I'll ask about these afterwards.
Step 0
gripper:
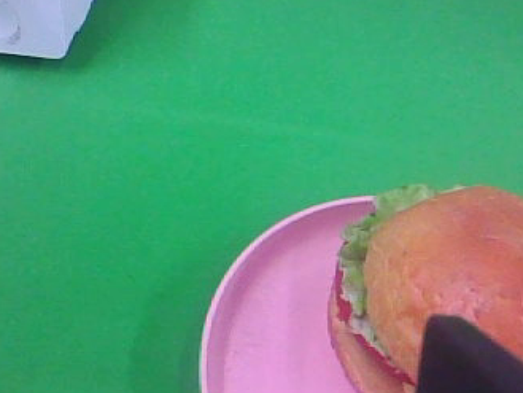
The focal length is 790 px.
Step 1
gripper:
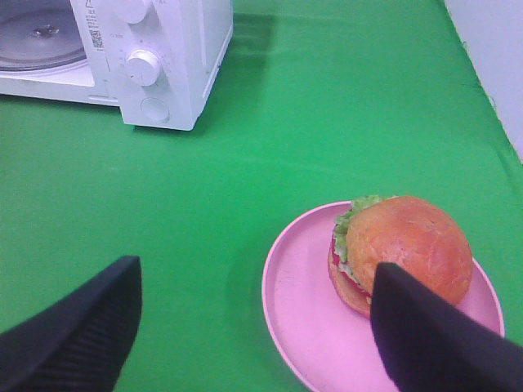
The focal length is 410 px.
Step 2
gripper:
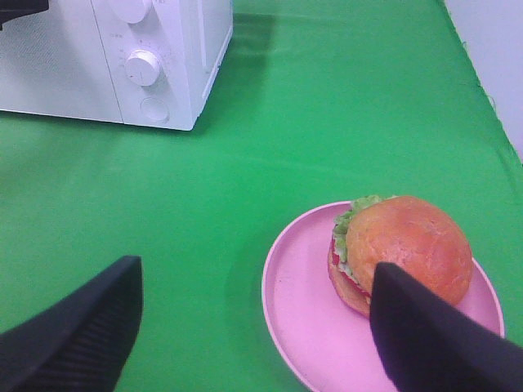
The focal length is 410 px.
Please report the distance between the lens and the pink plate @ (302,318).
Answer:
That's 36.0 centimeters.
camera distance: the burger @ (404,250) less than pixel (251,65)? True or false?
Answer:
True.
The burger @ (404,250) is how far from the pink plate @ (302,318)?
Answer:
Estimated: 11.3 centimeters.
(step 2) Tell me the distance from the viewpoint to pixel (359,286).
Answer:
The camera is 33.1 centimeters from pixel (359,286).
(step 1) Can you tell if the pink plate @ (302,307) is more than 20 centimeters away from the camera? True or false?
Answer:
True.
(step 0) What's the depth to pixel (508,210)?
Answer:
It's roughly 34.0 centimeters from the lens.
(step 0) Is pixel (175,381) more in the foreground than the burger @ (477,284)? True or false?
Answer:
False.
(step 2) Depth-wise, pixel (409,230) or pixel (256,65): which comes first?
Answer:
Going with pixel (409,230).
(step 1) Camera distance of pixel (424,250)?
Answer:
Looks like 30.4 centimeters.
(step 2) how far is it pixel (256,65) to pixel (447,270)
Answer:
Approximately 48.1 centimeters.
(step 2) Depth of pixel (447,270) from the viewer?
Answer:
30.2 centimeters or so.
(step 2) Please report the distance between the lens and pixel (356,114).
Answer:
Depth: 59.1 centimeters.
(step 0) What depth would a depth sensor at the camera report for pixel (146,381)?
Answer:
I'd say 38.6 centimeters.
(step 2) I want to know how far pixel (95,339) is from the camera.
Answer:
Close to 8.5 centimeters.
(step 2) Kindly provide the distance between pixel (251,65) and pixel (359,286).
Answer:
Close to 45.7 centimeters.
